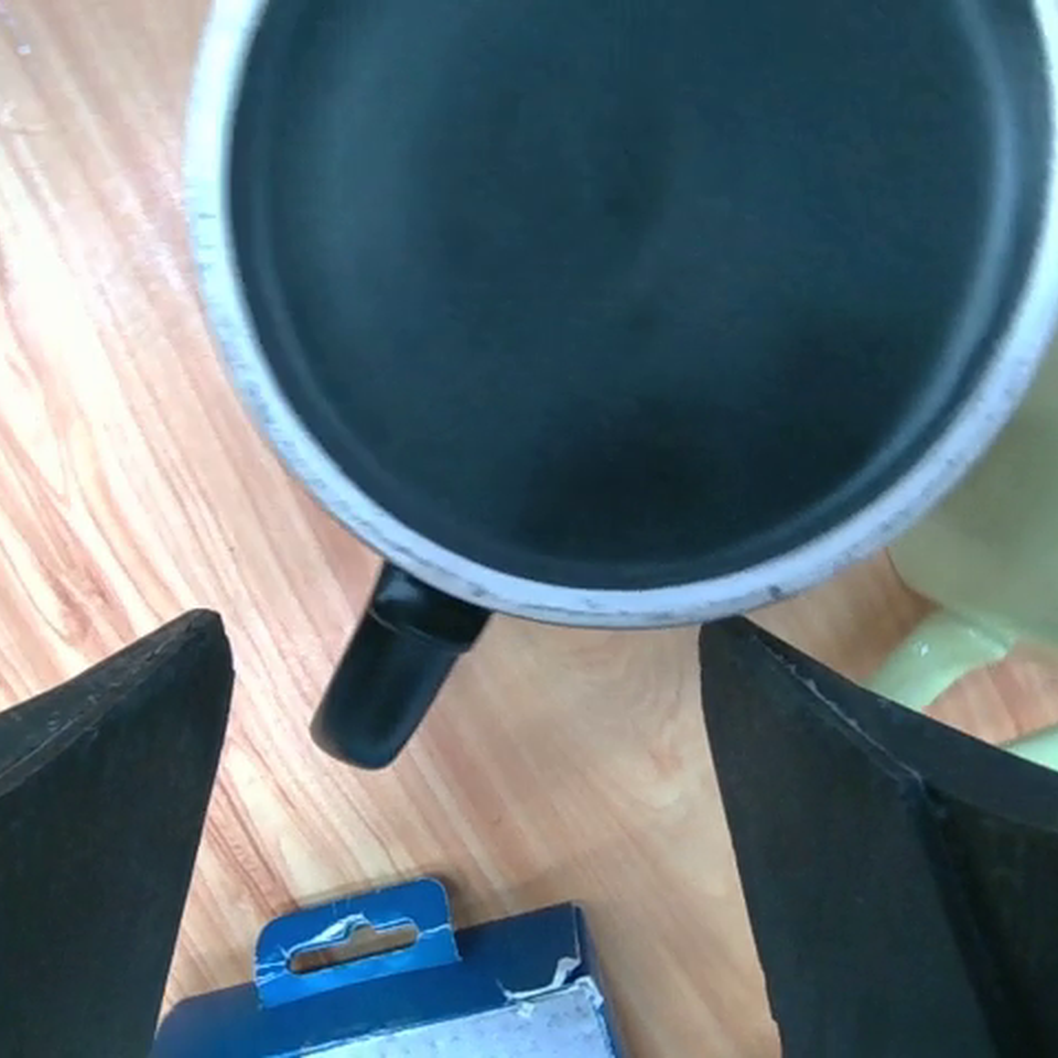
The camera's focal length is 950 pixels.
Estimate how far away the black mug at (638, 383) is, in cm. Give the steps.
Real size ≈ 9.1 cm
Edges: (234, 383), (1028, 383)
Size in pixels = 1028 - 234 = 794 px
Depth = focal length × real size / size in pixels = 950 × 9.1 / 794 = 10.9 cm
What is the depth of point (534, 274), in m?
0.110
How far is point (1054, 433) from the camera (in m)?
0.153
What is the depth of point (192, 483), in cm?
22.7
